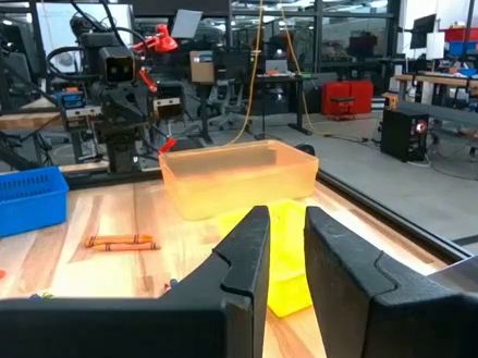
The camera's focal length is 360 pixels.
forward distance from the fingertips along the gripper's axis to the yellow bin at pixel column 289, row 289 (centimetres) ... 17.6
wrist-cam vertical offset from the gripper's centerline to the yellow bin at pixel column 289, row 289 (centimetres) ... down: 16.9
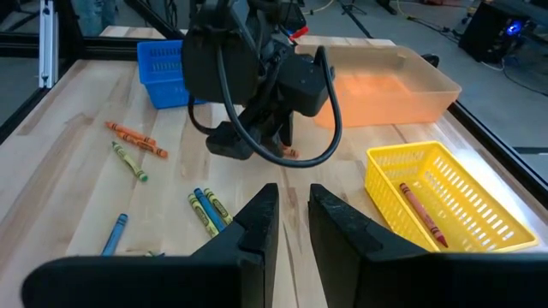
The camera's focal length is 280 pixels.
forward distance from the fingertips along the gripper's axis to the yellow slotted plastic bin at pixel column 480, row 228 (centimetres) ... 16.6
wrist-cam vertical offset from the gripper's centerline to the yellow slotted plastic bin (centimetres) ... down: 13.3
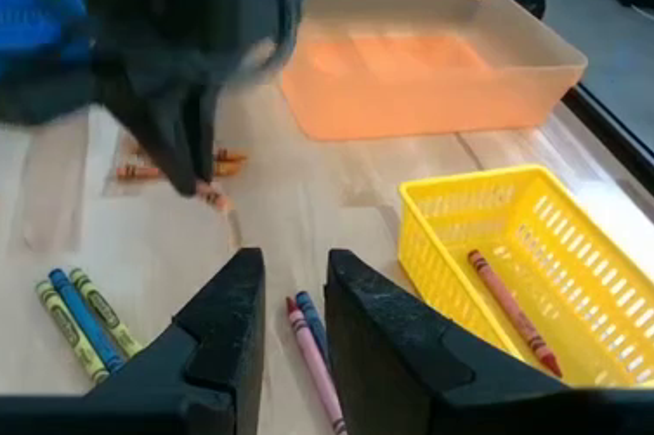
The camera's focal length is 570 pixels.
forward distance from the fingertips along the gripper's axis to the yellow slotted plastic bin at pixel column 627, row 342 (centimetres) ... 17.0
wrist-cam vertical offset from the gripper's centerline to the yellow slotted plastic bin (centimetres) ... down: 13.8
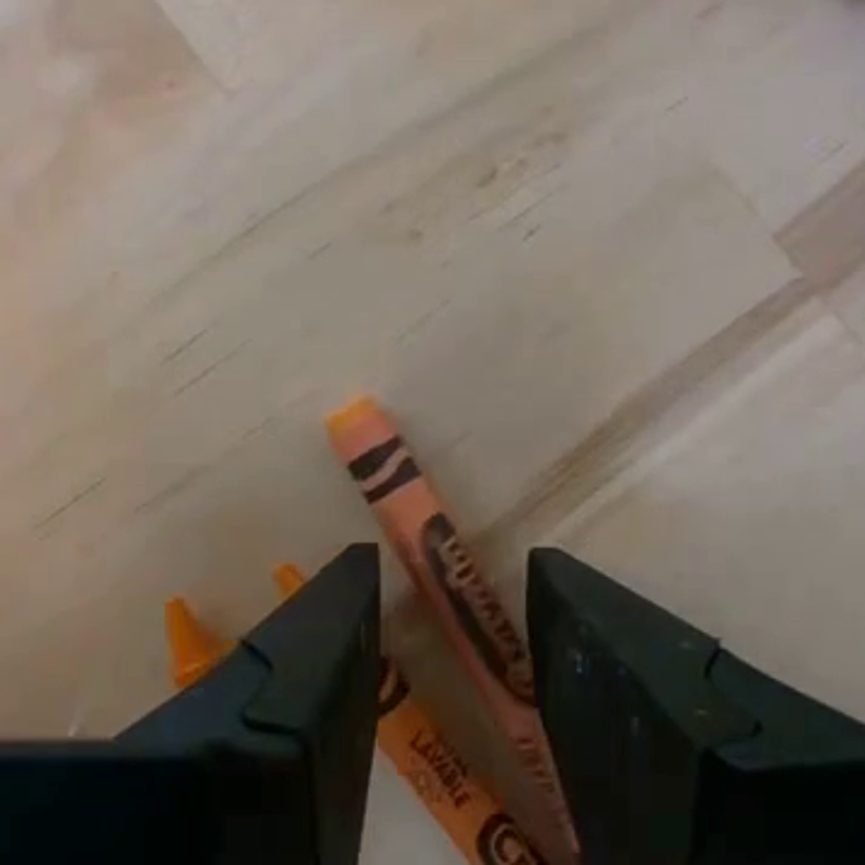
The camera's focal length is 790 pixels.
forward distance from the fingertips along the gripper's axis to the crayon at pixel column 364, row 437 (centimetres) ... 0.8
wrist-cam vertical offset from the gripper's centerline to the crayon at pixel column 364, row 437 (centimetres) ... up: 1.8
